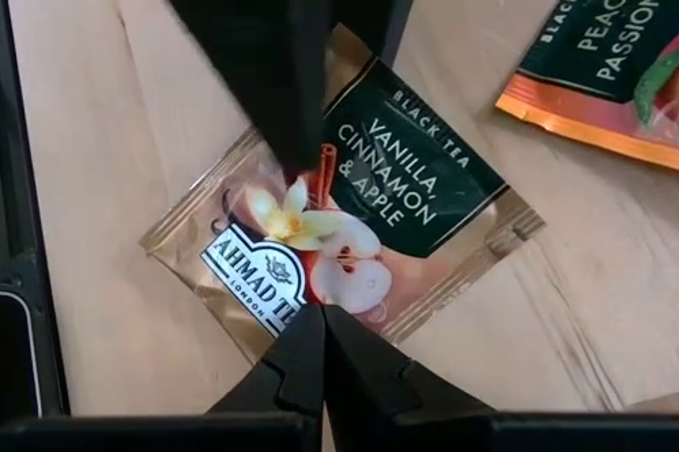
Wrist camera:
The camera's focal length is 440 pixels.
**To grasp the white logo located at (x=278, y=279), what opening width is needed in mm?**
15

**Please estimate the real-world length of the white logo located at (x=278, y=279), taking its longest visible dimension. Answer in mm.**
24

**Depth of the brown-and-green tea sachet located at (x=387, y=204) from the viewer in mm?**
89

